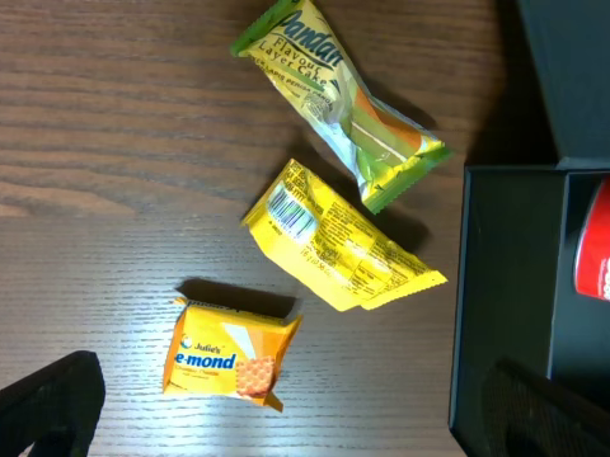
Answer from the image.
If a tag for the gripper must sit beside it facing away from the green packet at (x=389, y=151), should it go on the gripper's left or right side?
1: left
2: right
1
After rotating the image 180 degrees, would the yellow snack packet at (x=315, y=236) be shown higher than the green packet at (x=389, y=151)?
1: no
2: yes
2
